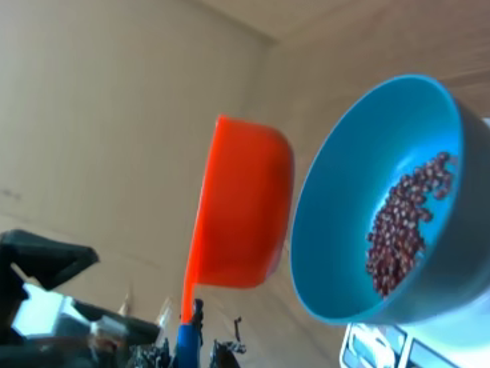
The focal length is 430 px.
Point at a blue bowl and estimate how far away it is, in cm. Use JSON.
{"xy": [408, 122], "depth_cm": 31.1}
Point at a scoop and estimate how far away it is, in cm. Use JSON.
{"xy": [248, 182], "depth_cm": 12.5}
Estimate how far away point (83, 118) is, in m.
1.001
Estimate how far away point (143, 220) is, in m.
1.080
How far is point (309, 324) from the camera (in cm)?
47.1
